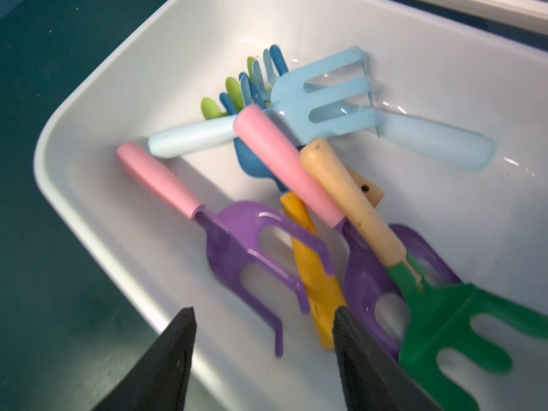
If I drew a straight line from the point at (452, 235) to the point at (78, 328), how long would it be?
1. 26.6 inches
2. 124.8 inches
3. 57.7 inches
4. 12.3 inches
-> 4
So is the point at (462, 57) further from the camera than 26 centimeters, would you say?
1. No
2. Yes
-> 1
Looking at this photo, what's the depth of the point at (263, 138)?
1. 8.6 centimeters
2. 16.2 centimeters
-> 2
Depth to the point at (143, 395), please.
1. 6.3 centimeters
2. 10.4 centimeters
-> 1
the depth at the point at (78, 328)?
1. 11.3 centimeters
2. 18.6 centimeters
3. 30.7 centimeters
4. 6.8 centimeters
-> 2
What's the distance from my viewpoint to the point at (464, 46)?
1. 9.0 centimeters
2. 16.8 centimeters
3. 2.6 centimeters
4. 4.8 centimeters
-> 2
